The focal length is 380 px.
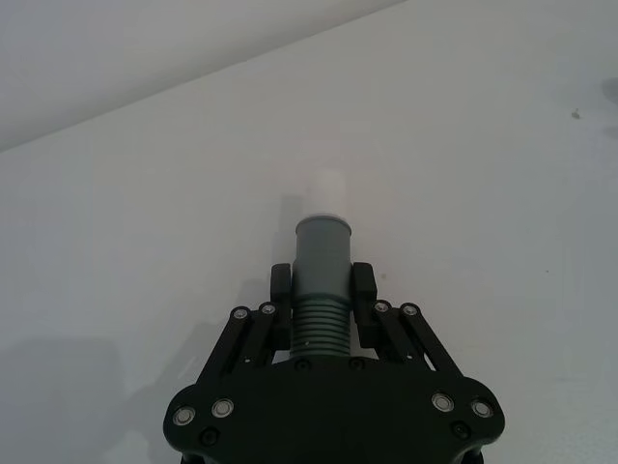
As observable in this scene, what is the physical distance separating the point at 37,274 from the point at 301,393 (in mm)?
189

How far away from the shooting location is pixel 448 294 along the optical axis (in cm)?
18.0

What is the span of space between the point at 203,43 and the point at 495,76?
9.05 inches

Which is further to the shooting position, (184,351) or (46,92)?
(46,92)

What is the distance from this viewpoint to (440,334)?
16.9 cm

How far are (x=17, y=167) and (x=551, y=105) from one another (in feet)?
1.223

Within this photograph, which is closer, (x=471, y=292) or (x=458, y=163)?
(x=471, y=292)

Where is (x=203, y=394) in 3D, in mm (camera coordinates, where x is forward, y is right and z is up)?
(100, -28, -43)

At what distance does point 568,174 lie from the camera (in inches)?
8.55

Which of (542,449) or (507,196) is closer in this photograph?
(542,449)

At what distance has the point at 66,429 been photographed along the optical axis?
163 millimetres

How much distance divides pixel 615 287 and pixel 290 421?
17.1cm

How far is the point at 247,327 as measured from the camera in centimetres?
14.2

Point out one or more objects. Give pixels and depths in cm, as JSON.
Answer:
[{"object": "grey cuff", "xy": [323, 247], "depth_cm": 16.3}]

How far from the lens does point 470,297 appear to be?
178 mm

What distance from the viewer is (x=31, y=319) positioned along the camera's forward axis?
0.196m

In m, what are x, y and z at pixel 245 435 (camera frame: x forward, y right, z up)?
(0.088, -0.015, -0.047)

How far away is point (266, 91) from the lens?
0.950ft
